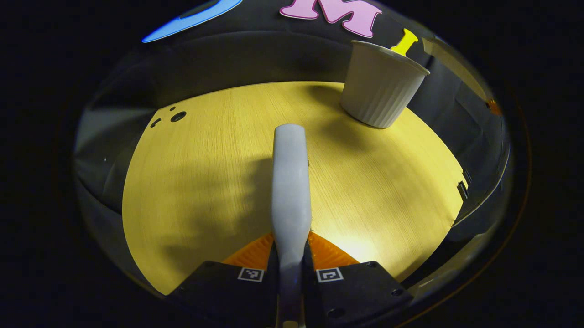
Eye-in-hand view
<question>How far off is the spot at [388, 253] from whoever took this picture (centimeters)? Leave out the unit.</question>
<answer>15.8</answer>
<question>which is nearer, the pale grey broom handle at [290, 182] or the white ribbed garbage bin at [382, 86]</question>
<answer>pale grey broom handle</answer>
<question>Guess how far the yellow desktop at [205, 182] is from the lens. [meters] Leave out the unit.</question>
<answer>0.203</answer>
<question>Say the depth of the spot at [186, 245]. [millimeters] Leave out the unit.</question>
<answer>141</answer>
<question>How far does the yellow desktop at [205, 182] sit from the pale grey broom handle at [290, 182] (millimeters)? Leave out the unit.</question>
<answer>159</answer>
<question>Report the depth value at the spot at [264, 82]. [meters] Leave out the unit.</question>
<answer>0.384</answer>
